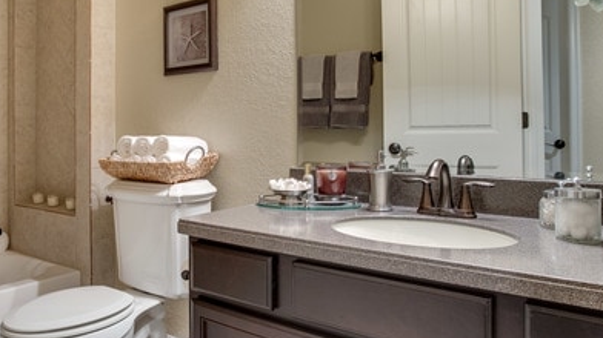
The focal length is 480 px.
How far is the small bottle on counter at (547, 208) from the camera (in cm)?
115.5
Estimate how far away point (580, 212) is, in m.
0.989
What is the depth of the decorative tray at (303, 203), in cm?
150.2
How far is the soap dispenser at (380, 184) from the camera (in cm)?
144.4
